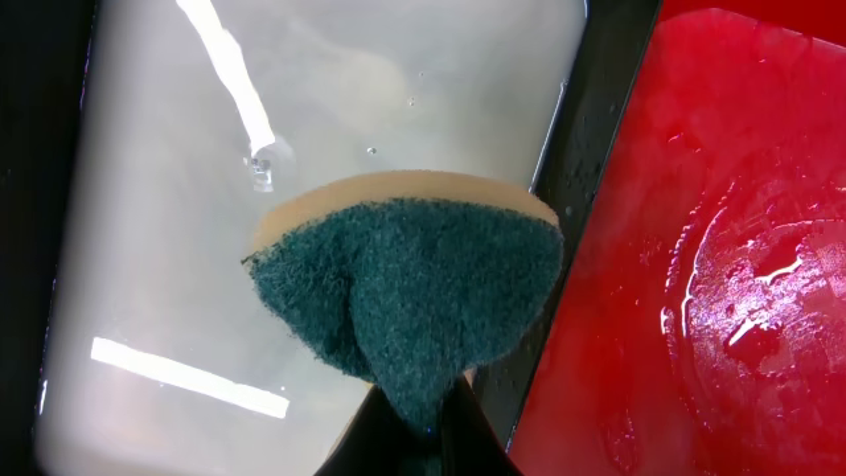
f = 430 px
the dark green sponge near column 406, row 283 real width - 4.0 centimetres
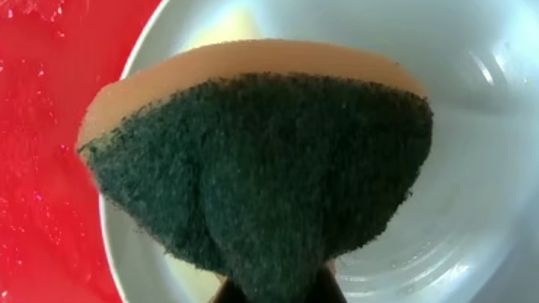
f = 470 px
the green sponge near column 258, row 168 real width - 3.9 centimetres
